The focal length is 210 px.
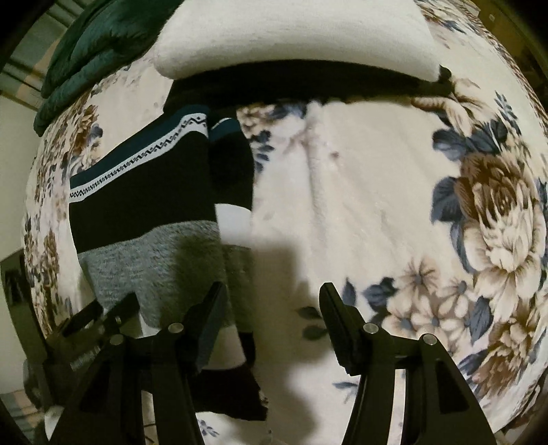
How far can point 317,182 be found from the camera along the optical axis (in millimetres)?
180

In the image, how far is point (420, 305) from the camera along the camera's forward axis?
5.72 inches

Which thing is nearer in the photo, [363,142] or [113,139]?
[363,142]

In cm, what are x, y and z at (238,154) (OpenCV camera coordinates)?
(-2.8, -6.7, 17.6)

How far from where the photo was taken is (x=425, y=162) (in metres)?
0.153

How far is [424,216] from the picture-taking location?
0.496 ft

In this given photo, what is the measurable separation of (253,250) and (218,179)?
69 mm

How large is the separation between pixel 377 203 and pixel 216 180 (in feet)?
0.455

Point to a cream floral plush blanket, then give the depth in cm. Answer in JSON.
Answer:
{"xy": [360, 178], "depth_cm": 17.1}

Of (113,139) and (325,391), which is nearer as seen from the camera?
(325,391)

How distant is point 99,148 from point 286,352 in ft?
1.418

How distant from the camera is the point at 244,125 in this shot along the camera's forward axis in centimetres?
20.8

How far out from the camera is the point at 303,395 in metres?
0.157

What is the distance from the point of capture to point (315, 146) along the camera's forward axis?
18.4 cm

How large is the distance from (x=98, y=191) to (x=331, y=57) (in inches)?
10.23

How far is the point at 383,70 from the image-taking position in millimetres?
131

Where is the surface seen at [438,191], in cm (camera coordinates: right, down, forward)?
(15.6, -3.7, 14.8)
